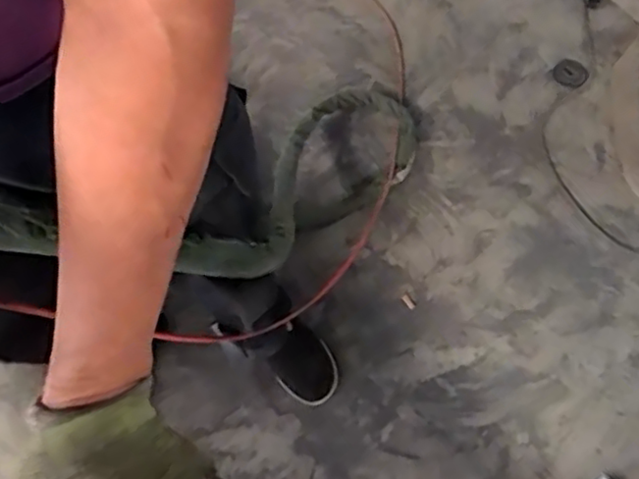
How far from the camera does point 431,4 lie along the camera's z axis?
63.20 inches

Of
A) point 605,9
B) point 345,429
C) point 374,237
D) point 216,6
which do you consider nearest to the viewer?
point 216,6

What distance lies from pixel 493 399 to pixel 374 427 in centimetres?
23.8

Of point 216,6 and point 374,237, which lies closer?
point 216,6

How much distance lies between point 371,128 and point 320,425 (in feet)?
2.212

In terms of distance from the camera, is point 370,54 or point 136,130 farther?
point 370,54

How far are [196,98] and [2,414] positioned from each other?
118.9 centimetres

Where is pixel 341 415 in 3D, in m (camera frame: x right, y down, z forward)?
(0.049, 0.338, 1.249)

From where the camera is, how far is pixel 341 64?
158.2 centimetres

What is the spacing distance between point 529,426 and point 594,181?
0.570 meters

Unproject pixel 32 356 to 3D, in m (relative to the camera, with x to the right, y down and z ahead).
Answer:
(-0.360, 0.148, 0.901)

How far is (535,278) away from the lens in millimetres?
1294

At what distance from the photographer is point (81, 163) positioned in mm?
386

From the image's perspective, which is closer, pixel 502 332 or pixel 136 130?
pixel 136 130

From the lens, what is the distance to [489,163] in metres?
1.407

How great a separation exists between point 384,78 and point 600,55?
1.812 ft

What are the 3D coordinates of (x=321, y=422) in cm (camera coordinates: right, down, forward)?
(1.2, 35.0, 125.3)

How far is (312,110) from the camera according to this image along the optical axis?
147.7 cm

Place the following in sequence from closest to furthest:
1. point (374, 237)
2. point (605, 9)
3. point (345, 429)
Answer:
point (345, 429)
point (374, 237)
point (605, 9)

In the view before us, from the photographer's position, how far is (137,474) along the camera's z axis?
1.327 feet

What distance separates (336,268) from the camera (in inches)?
53.29

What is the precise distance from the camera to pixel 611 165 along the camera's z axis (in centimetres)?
135.9

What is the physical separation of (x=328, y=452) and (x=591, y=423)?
51.1 cm
